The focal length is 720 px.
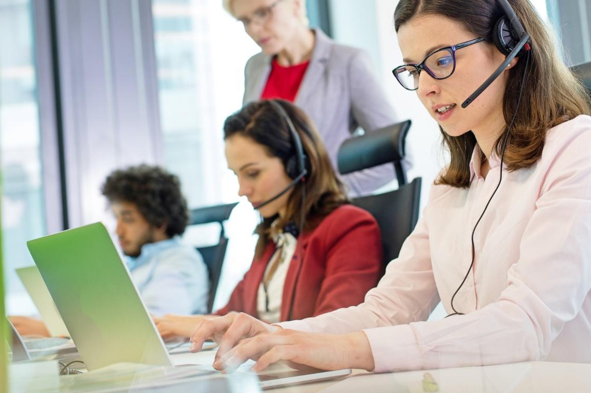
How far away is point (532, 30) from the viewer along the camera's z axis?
1.11 m

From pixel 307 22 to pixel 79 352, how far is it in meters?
1.78

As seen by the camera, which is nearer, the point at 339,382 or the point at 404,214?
the point at 339,382

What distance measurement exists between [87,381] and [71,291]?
19cm

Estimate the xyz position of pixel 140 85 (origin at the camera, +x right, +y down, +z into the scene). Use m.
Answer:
(-0.71, -0.51, 3.29)

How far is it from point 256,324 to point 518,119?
19.7 inches

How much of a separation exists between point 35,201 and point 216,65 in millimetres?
1025

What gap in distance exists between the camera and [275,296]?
175 cm

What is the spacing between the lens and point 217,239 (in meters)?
3.30

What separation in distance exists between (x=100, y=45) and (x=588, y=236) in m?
2.75

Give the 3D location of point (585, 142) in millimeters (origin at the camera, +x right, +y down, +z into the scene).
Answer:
(385, -71, 967)

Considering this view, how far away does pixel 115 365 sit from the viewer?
0.96 metres

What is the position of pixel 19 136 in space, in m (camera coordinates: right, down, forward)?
(-1.20, -0.26, 3.14)

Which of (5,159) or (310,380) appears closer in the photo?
(310,380)

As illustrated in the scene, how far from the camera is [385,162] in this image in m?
1.65

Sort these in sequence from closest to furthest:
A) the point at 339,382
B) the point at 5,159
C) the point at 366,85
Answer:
the point at 339,382 → the point at 366,85 → the point at 5,159

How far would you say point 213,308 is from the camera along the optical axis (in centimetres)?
266

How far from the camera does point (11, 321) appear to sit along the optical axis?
5.07 feet

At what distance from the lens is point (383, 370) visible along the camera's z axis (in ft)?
2.66

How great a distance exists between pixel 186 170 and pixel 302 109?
111 centimetres

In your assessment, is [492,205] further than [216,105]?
No

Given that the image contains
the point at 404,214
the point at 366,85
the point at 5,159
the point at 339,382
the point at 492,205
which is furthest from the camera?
the point at 5,159

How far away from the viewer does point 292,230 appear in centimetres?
179
